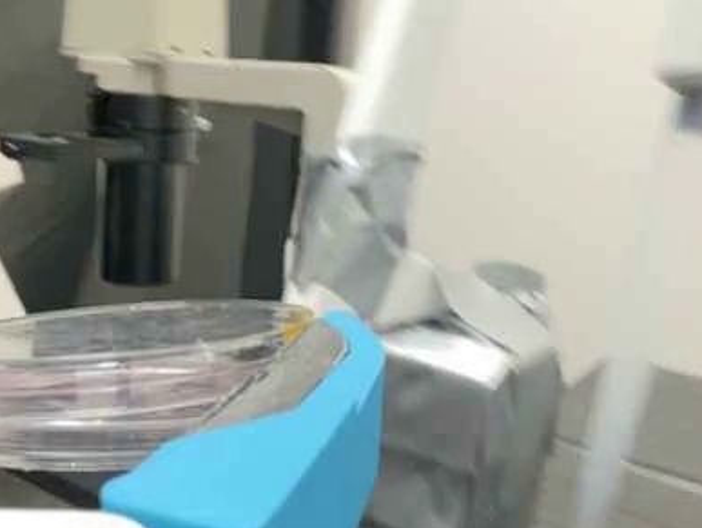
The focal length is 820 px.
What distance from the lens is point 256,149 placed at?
118.7cm

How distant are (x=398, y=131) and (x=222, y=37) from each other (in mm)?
151

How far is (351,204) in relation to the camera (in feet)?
1.110

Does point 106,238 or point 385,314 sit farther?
point 106,238

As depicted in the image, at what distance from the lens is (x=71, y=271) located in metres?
0.965

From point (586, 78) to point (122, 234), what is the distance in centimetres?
71.2

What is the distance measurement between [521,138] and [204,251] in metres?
0.462

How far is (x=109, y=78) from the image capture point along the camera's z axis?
42.1cm

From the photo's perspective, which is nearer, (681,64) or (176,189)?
(681,64)

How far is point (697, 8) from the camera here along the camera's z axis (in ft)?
0.821

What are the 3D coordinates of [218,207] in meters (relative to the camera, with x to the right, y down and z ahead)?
(-0.188, -0.080, 1.154)

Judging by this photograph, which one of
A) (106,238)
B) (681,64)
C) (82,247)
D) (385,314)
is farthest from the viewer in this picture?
(82,247)

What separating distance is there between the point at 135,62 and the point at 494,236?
72.7 cm

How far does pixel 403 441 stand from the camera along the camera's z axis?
1.110 feet

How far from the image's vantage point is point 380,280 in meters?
0.359

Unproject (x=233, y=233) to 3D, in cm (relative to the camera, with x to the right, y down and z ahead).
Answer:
(-17.2, -4.5, 119.0)

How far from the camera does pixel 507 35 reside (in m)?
1.037

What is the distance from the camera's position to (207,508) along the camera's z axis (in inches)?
2.88

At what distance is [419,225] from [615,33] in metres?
0.354

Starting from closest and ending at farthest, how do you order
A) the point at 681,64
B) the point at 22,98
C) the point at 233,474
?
the point at 233,474 < the point at 681,64 < the point at 22,98

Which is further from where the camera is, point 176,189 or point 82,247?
point 82,247

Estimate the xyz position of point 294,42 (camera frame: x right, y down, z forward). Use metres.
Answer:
(-0.080, -0.314, 1.158)

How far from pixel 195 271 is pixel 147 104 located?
0.741 metres
